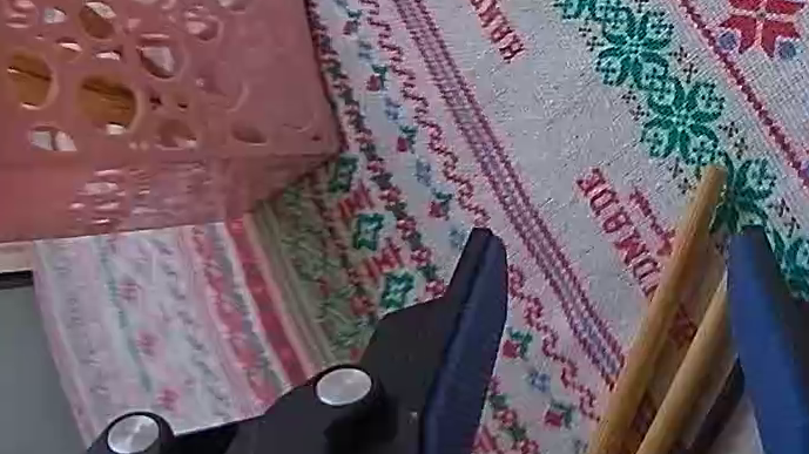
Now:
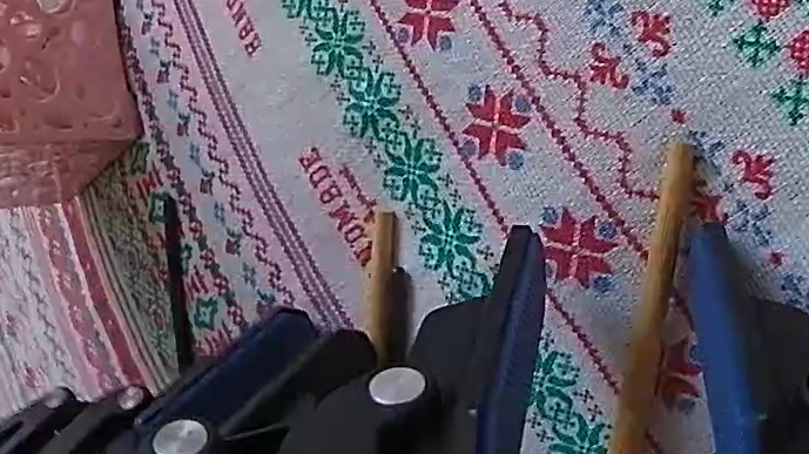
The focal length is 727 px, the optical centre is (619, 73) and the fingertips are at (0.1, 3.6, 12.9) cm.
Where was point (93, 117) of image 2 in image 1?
[287, 129]
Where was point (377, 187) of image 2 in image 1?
[680, 215]
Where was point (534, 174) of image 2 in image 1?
out of view
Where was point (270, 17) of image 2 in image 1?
[536, 16]
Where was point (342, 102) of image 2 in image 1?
[639, 117]
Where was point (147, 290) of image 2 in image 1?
[343, 321]
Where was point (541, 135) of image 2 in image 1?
out of view
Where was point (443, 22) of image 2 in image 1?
[783, 27]
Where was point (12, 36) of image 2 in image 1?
[185, 37]
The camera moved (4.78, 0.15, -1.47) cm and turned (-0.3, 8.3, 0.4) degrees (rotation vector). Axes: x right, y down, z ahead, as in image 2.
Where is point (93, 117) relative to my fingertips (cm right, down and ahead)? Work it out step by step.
Same point in image 1: (287, 129)
Lens distortion: too large to triangulate
Depth by eye ≈ 17.9 cm
Right of the camera ≈ -16.1 cm
Down from the camera ≈ 1.4 cm
Offset = (right, down, depth) - fingertips = (-16.1, 1.4, 17.9) - (0.1, 3.6, 12.9) = (-16.2, -2.2, 5.0) cm
Would the fingertips close on that exact spot? no
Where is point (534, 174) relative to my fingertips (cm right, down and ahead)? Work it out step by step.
Same point in image 1: out of view, so can't triangulate
Depth by eye ≈ 13.8 cm
Right of the camera = (x - centre x) * depth / focal length = (534 - 619) * 13.8 / 727 = -1.6 cm
Down from the camera = (y - centre y) * depth / focal length = (174 - 73) * 13.8 / 727 = 1.9 cm
Offset = (right, down, depth) - fingertips = (-1.6, 1.9, 13.8) - (0.1, 3.6, 12.9) = (-1.7, -1.7, 0.9) cm
Would the fingertips close on that exact spot? maybe
